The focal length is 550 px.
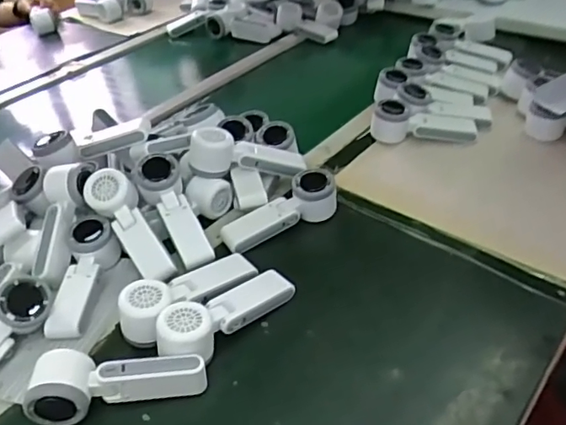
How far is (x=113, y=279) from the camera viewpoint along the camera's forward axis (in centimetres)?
68.8

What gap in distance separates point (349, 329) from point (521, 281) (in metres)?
0.211

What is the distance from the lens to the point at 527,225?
863mm

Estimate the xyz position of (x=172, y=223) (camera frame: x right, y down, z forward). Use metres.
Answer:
(-0.140, 0.013, 0.693)

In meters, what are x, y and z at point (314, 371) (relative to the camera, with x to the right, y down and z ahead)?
(0.033, 0.166, 0.571)

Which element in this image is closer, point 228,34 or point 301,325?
point 301,325

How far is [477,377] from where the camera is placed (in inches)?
21.40

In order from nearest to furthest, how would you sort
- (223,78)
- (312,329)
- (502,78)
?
(312,329) < (502,78) < (223,78)

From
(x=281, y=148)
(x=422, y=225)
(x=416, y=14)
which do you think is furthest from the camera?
(x=416, y=14)

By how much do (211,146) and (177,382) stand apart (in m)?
0.321

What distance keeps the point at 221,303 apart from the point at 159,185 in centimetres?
19.5

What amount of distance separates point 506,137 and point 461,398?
1.791 ft

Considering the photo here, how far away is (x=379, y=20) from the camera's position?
4.384 feet

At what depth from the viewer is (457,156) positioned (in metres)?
1.017

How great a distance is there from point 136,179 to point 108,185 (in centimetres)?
4.9

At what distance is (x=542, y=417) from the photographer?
1.107m

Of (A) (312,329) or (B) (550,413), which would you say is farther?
(B) (550,413)

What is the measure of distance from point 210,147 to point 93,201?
16.4 cm

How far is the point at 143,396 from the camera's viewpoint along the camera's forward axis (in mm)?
538

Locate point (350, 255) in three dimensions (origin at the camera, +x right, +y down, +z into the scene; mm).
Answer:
(89, 57, 721)

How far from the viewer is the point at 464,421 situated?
0.508 meters

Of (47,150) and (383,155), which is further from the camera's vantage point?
(383,155)

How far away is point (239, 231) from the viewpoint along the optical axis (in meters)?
0.708
